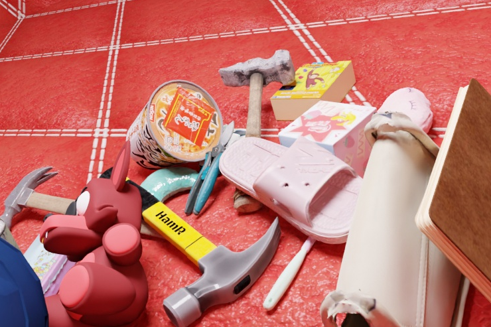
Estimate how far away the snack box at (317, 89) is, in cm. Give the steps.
Endpoints: (271, 103), (353, 71)
True span ≈ 14.4 cm
Apparent span = sqrt((353 - 271)^2 + (103 - 71)^2) = 88 px
Focal length ≈ 610 px
Distance from the camera = focal length * true span / apparent span = 610 * 14.4 / 88 = 99.8 cm
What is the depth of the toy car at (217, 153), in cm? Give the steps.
Endpoints: (236, 129), (202, 179)
True span ≈ 9.2 cm
Apparent span = sqrt((236 - 202)^2 + (179 - 129)^2) = 60 px
Distance from the camera = focal length * true span / apparent span = 610 * 9.2 / 60 = 93.5 cm
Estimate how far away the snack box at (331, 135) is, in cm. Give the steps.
Endpoints: (280, 129), (366, 162)
True span ≈ 11.9 cm
Apparent span = sqrt((366 - 280)^2 + (162 - 129)^2) = 92 px
Distance from the camera = focal length * true span / apparent span = 610 * 11.9 / 92 = 78.9 cm
